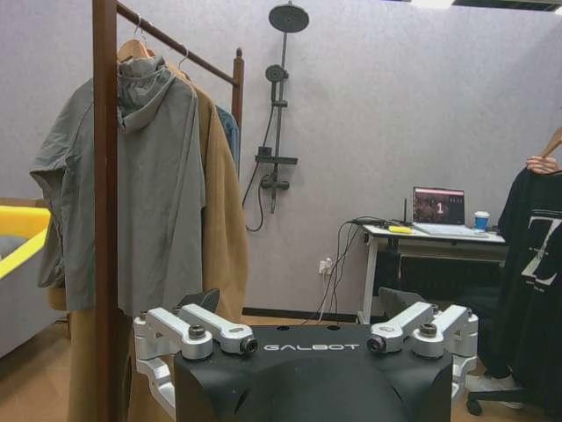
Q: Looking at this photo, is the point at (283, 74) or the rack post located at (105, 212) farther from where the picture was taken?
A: As for the point at (283, 74) and the rack post located at (105, 212), the farther away is the point at (283, 74).
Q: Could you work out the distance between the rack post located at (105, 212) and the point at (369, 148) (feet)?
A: As the crow flies, the rack post located at (105, 212) to the point at (369, 148) is 6.1ft.
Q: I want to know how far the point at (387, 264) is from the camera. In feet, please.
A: The distance between the lens and the point at (387, 264) is 6.7ft.
